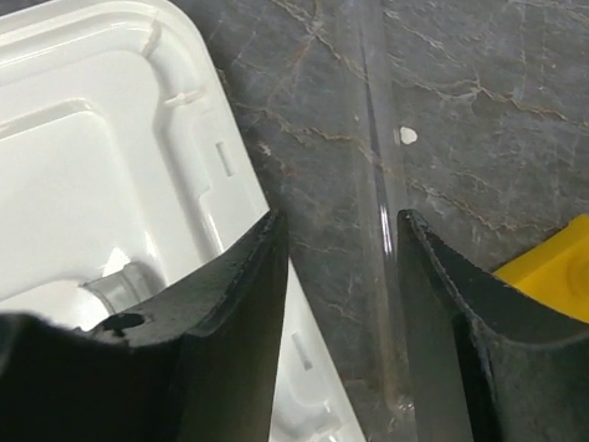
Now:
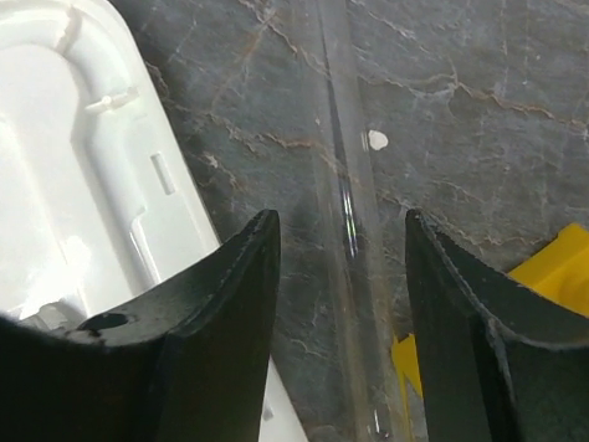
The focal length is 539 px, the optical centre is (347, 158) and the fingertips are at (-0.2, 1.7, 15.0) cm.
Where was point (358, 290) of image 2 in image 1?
[388, 264]
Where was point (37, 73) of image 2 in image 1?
[126, 74]
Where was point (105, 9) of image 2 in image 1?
[181, 21]
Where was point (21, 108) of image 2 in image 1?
[113, 102]
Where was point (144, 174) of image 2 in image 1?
[210, 158]
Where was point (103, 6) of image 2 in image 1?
[180, 19]
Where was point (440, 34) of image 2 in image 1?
[465, 44]
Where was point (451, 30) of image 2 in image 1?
[475, 41]
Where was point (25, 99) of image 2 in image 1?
[116, 95]
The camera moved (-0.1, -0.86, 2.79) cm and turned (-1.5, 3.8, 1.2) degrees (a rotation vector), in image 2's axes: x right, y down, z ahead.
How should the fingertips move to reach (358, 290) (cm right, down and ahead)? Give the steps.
Match in image 1: (388, 264)
Lens distortion: small
Corrected for the turn = (388, 264) rotated by (1.5, -3.8, -1.2) degrees = (354, 249)
Parallax in y = 249 - 290 = -41 px
Pixels from centre = 249 - 158 = 91 px
Depth = (focal length * move down - pixels from centre * move ahead) / parallax = (539 * (-0.86) - 91 * 2.79) / (-41) = (-463.54 - 253.89) / (-41) = -717.43 / (-41) = 17.5 cm
Right of the camera = (x - centre x) * depth / focal length = (358 - 347) * 17.5 / 539 = 0.4 cm
Down from the camera = (y - centre y) * depth / focal length = (290 - 158) * 17.5 / 539 = 4.3 cm
Offset = (right, down, depth) - fingertips = (0.4, 4.3, 17.5) - (-0.2, 1.7, 15.0) = (0.6, 2.6, 2.5) cm
Would the fingertips close on that exact spot? no
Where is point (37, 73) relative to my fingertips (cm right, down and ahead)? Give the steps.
Match in image 1: (126, 74)
Lens distortion: small
Corrected for the turn = (126, 74) rotated by (1.5, -3.8, -1.2) degrees = (80, 62)
Parallax in x = 80 - 37 = 43 px
Pixels from centre = 80 - 347 = -267 px
Depth = (focal length * move right - pixels from centre * move ahead) / parallax = (539 * (-0.1) - (-267) * 2.79) / 43 = (-53.9 - (-744.93)) / 43 = 691.03 / 43 = 16.1 cm
Right of the camera = (x - centre x) * depth / focal length = (37 - 347) * 16.1 / 539 = -9.3 cm
Down from the camera = (y - centre y) * depth / focal length = (73 - 158) * 16.1 / 539 = -2.5 cm
Offset = (right, down, depth) - fingertips = (-9.3, -2.5, 16.1) - (-0.2, 1.7, 15.0) = (-9.1, -4.2, 1.1) cm
Would the fingertips close on that exact spot? no
